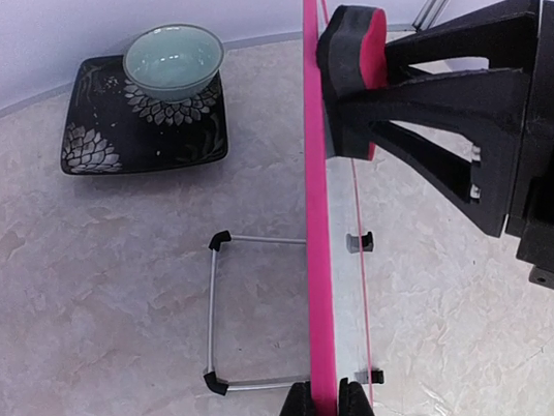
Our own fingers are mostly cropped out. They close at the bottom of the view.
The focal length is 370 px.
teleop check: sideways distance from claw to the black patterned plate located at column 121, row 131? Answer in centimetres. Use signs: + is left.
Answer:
23.4
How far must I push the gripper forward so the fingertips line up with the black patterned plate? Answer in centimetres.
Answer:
32.1
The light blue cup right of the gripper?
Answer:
Nope
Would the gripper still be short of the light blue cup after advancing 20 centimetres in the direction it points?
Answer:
Yep
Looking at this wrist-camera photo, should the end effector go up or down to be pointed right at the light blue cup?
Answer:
up
